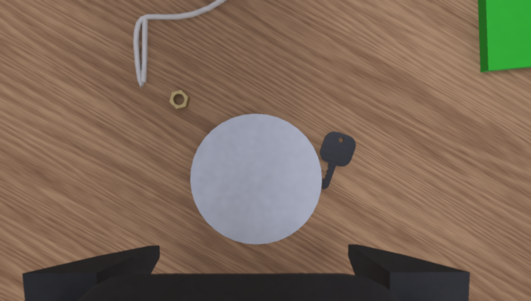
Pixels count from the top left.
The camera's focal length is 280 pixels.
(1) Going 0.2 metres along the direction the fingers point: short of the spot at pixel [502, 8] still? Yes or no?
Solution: No.
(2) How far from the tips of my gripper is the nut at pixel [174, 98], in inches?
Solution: 5.5 inches.
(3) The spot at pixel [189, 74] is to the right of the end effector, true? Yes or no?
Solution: No.
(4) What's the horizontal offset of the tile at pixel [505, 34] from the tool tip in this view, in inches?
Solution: 7.0 inches to the right.
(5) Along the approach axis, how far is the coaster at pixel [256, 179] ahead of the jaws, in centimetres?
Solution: 9.5 centimetres.
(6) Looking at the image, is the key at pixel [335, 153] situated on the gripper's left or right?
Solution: Right.
